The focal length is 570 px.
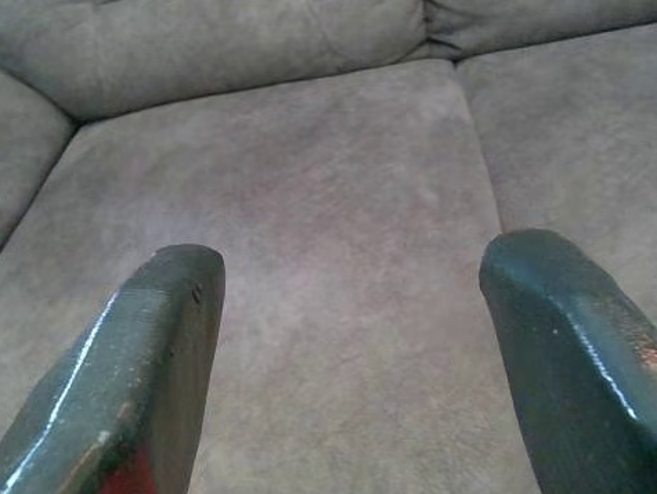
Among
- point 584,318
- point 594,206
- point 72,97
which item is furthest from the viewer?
point 72,97

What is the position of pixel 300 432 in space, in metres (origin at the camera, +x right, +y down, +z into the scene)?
(-0.019, 0.121, 0.366)

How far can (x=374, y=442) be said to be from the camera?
1.184 feet

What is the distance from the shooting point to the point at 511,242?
0.098m

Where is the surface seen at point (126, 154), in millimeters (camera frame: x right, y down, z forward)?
(-220, -100, 596)

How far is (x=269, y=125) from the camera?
57.2 centimetres

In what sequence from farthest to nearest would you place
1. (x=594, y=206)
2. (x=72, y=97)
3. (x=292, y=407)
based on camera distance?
(x=72, y=97)
(x=594, y=206)
(x=292, y=407)

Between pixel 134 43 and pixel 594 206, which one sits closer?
pixel 594 206

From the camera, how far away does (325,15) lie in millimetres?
600

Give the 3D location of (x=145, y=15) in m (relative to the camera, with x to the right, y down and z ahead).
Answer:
(-0.202, -0.255, 0.601)

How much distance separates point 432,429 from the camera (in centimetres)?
36.4

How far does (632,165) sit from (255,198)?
0.310 m

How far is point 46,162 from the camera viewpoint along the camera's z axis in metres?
0.624

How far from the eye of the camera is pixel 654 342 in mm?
66

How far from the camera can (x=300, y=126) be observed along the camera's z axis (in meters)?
0.559

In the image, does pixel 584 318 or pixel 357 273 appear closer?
pixel 584 318

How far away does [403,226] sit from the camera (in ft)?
1.475

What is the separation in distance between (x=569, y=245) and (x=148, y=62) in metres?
0.621

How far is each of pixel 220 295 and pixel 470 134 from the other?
18.24 inches

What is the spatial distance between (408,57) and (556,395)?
613 millimetres

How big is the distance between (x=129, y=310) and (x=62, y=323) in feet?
1.399

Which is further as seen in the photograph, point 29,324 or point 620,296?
point 29,324

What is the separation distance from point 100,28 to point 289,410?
1.584 feet
